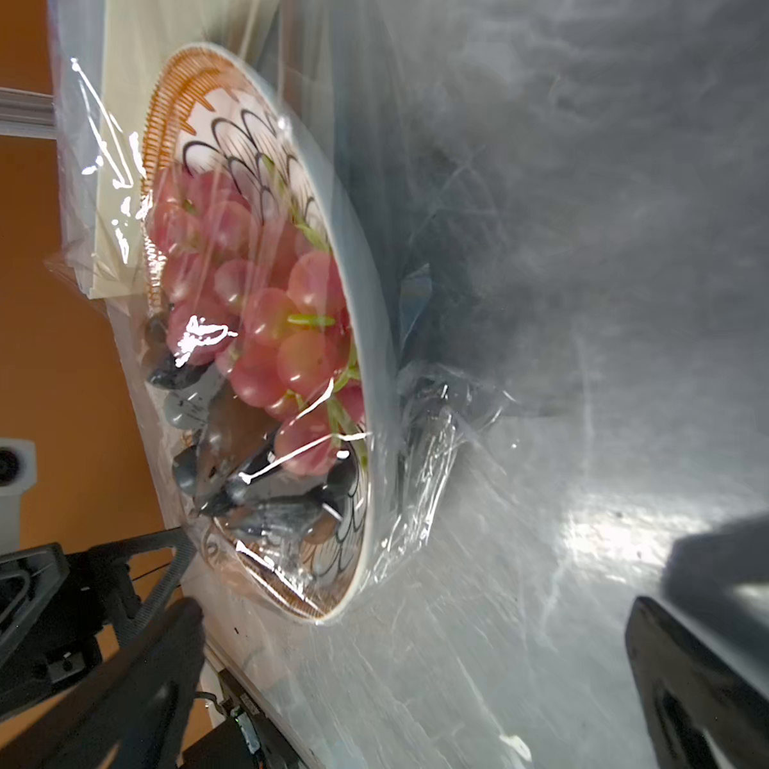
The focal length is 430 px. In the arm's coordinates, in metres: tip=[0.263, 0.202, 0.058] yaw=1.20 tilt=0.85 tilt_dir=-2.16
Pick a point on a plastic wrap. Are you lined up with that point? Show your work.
Plastic wrap: pixel (307, 430)
Going straight down, the gripper lands at: (532, 530)
Gap right in the image ~ -0.053 m
Gap up in the image ~ 0.024 m
Image right, in the arm's axes = (cos(yaw), sin(yaw)) = (cos(1.20), sin(1.20)) = (0.362, 0.932)
Image up, in the arm's axes = (-sin(yaw), cos(yaw)) = (-0.932, 0.362)
Move = gap right * image right + gap up * image up = -0.053 * (0.362, 0.932) + 0.024 * (-0.932, 0.362) = (-0.042, -0.041) m
Target = tip + move = (0.263, 0.202) + (-0.042, -0.041) = (0.221, 0.161) m
Distance to move = sqrt((-0.042)**2 + (-0.041)**2) = 0.059 m
Lined up (within 0.02 m)? 0.059 >= 0.02, so no
